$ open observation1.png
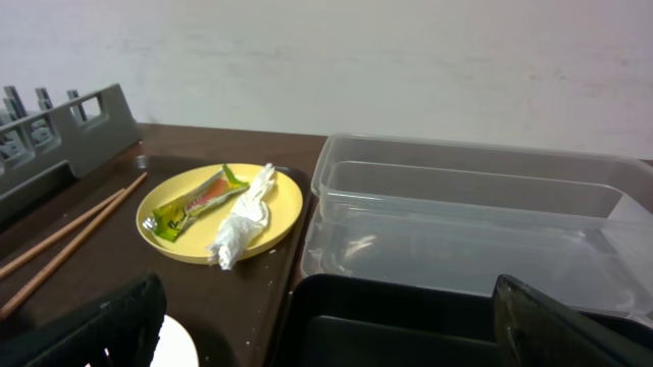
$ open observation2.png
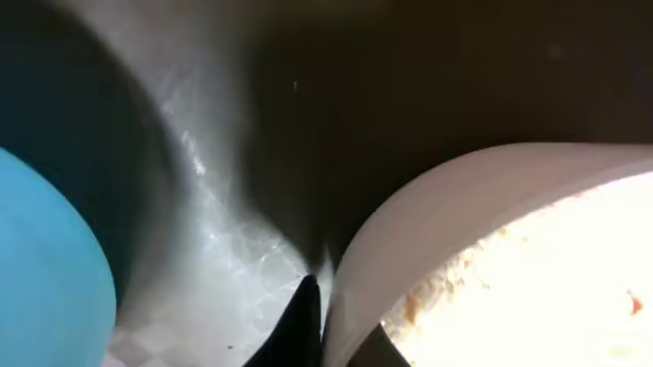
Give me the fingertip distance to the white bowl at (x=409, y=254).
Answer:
3.9 cm
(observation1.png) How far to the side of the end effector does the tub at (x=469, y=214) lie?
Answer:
14.9 cm to the right
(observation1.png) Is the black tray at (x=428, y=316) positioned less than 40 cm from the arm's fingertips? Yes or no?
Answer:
yes
